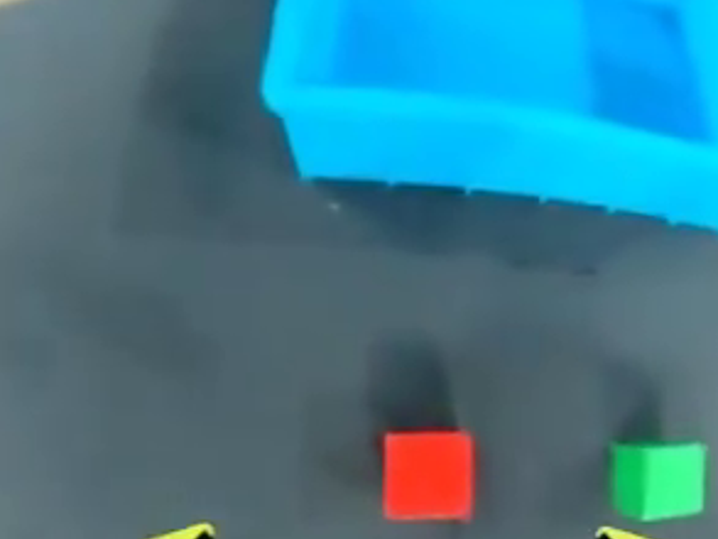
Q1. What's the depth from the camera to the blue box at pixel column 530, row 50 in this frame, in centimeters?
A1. 23.3 cm

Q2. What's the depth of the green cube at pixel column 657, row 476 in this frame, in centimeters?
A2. 18.3 cm

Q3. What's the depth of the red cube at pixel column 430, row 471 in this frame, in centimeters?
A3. 17.7 cm

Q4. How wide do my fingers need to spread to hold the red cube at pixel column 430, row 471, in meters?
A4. 0.032 m

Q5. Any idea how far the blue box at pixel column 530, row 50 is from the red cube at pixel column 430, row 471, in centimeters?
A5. 21.3 cm

